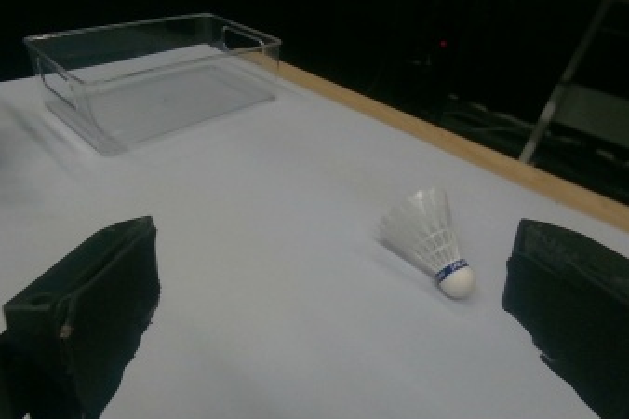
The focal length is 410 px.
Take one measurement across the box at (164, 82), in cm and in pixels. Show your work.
Real size ≈ 27.6 cm
Endpoints: (45, 98), (278, 67)
Size in the image = √((278 - 45)² + (98 - 67)²) = 235 px
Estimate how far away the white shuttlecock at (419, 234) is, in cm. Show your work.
Real size ≈ 7.1 cm
Endpoints: (407, 200), (439, 287)
Size in the image = √((439 - 407)² + (287 - 200)²) = 93 px
Depth = focal length × real size / size in the image = 410 × 7.1 / 93 = 31.3 cm
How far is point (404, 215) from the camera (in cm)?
31.0
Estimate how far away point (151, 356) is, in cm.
24.9
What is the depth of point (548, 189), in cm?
46.3
